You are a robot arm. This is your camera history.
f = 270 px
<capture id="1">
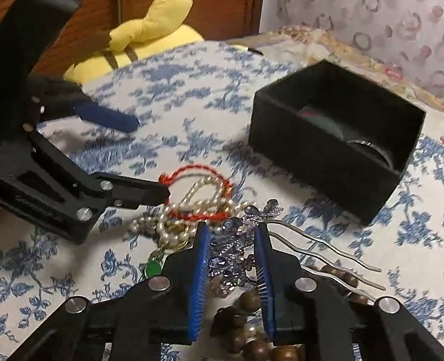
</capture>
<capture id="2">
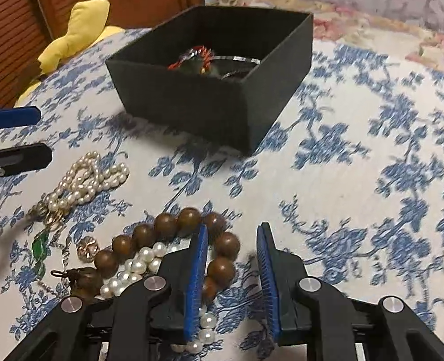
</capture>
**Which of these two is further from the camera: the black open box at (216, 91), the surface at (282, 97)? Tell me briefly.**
The surface at (282, 97) is further away.

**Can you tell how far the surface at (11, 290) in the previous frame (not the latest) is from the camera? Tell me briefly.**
Depth: 13.7cm.

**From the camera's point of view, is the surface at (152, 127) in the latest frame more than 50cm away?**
no

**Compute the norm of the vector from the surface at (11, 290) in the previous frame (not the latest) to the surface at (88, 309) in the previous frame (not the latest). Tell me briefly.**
The distance is about 13.3cm.

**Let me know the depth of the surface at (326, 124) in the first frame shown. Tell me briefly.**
The surface at (326, 124) in the first frame shown sits about 27.8cm away.

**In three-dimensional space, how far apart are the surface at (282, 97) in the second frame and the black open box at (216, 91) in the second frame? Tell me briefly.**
approx 6.4cm

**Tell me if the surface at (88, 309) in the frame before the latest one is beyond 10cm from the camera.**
no

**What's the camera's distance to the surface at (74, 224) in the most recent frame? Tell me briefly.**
Roughly 16.6cm from the viewpoint.

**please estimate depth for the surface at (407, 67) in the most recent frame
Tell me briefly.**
Roughly 21.9cm.

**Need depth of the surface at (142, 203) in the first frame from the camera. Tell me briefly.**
About 16.2cm.

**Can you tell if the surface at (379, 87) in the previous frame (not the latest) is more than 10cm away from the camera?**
yes

